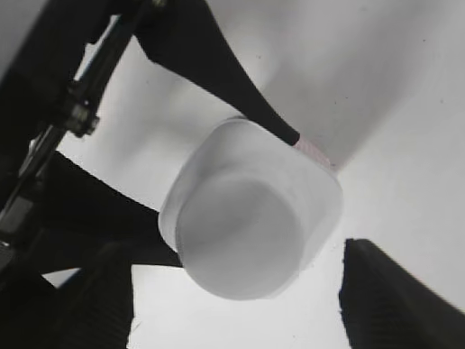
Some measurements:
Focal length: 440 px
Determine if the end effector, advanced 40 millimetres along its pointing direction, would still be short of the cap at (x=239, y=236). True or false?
False.
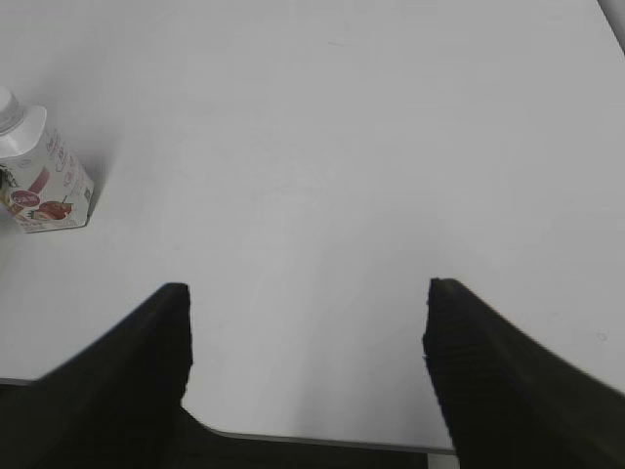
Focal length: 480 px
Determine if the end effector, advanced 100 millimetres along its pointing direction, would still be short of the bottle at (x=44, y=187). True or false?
True.
